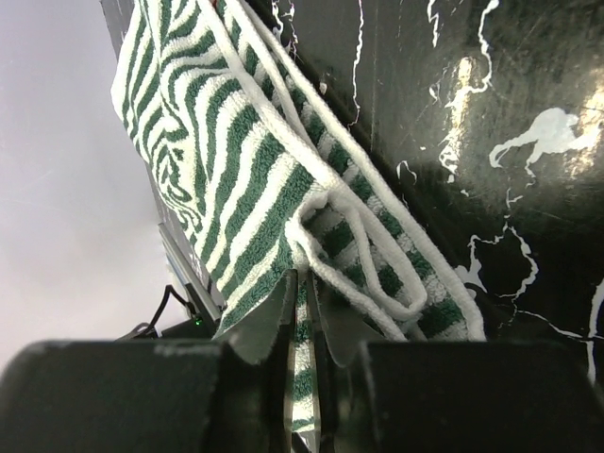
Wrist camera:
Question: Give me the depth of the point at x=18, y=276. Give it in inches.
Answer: Maybe 26.0 inches.

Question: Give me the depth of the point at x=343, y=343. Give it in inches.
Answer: Maybe 3.1 inches.

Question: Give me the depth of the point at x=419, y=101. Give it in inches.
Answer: Maybe 4.0 inches.

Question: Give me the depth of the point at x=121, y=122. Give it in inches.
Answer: Maybe 25.2 inches.

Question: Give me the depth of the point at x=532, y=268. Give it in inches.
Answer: Maybe 3.4 inches.

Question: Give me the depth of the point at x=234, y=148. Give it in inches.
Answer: Maybe 6.0 inches.

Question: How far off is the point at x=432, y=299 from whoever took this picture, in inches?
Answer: Roughly 4.5 inches.

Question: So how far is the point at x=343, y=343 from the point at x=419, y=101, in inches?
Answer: I get 2.7 inches.

